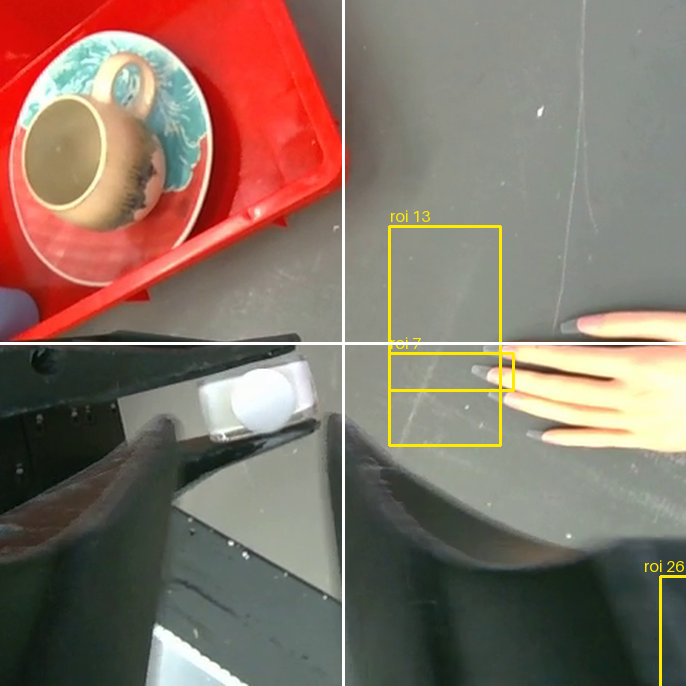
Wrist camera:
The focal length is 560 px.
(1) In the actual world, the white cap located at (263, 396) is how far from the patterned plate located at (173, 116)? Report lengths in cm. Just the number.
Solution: 38
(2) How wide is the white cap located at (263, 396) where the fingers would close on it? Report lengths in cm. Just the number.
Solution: 2
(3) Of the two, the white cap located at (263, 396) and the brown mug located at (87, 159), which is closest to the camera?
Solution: white cap
